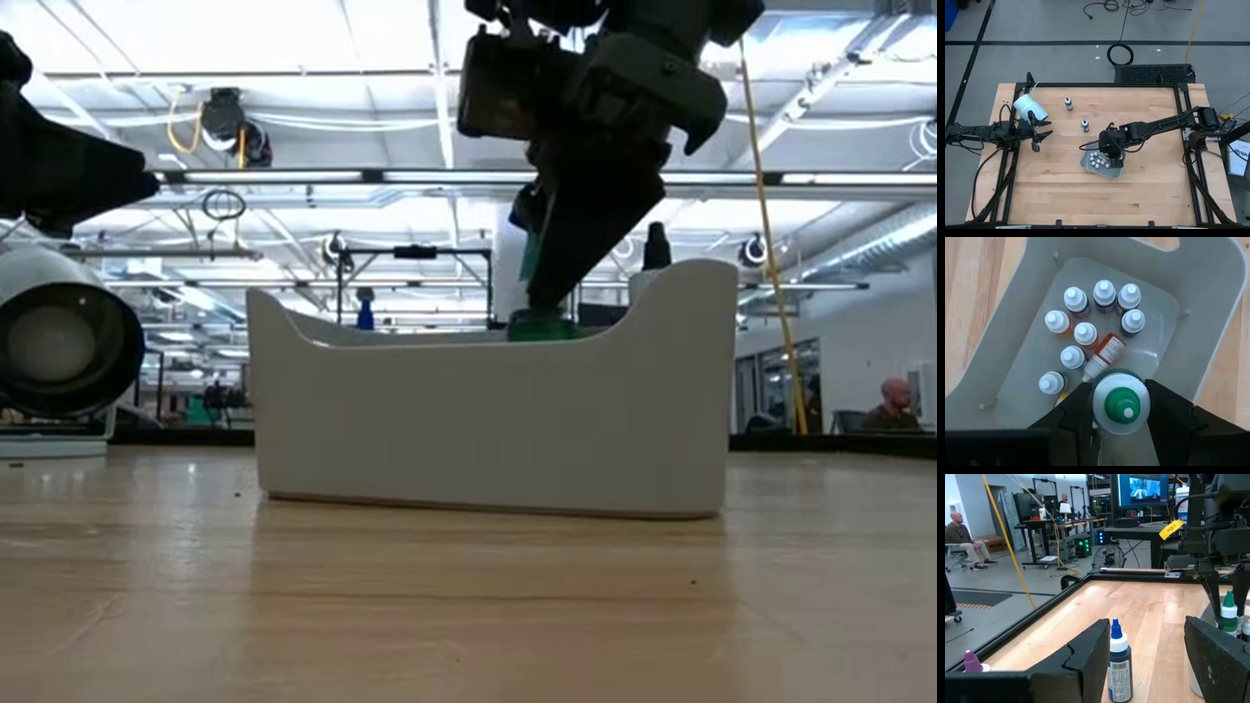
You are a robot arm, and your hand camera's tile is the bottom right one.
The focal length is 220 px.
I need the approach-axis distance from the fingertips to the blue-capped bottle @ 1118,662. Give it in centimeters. About 12.9 cm
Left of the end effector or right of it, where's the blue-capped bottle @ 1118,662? Left
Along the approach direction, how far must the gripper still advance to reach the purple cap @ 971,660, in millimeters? About 85 mm
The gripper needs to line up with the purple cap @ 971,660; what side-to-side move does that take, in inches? 6.7 in to the left
